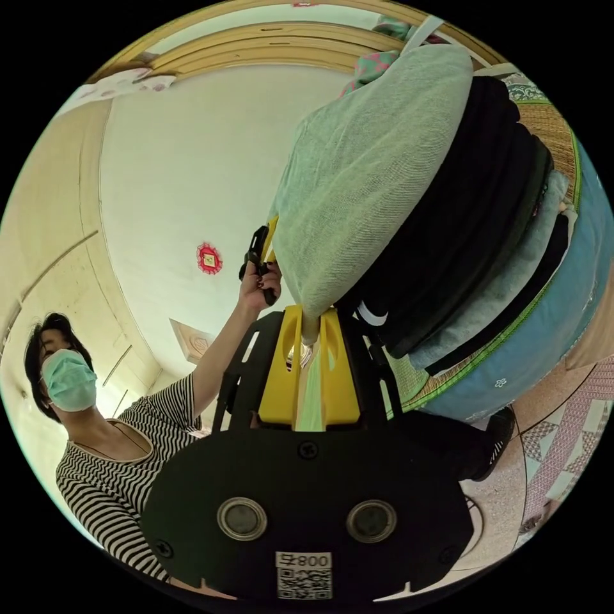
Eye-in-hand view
<question>Estimate how far from the lens pixel 246,161 is.
A. 1.61 meters
B. 0.76 meters</question>
<answer>B</answer>
<question>Checking: how far is pixel 226,248 from my camera right now?
A. 1.17 meters
B. 0.56 meters</question>
<answer>A</answer>
<question>How much distance separates the camera from pixel 149,272?
A. 1.35 meters
B. 2.36 meters
C. 4.12 meters</question>
<answer>A</answer>
